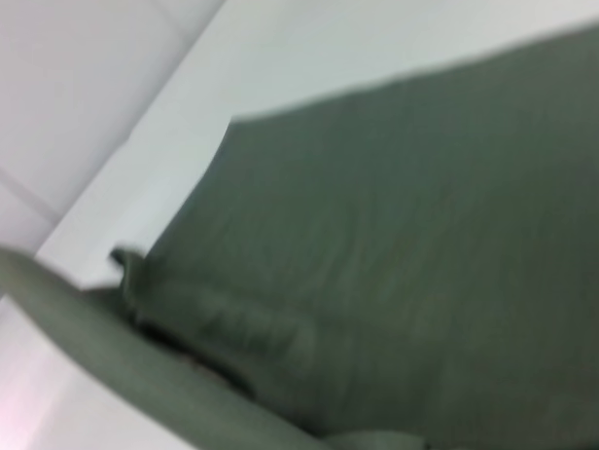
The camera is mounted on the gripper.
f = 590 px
greater camera distance (pixel (293, 6), the cloth at (401, 243)):
Pixel (293, 6).
sensor-to-pixel (235, 226) distance:
57 centimeters.
farther from camera (pixel (524, 137) vs pixel (579, 424)):
Pixel (524, 137).
measured distance pixel (520, 102) to the cloth at (401, 243):
13 centimeters.
farther target (pixel (520, 102), pixel (495, 273)):
Pixel (520, 102).
pixel (379, 351) distance to camera:
36 centimeters.
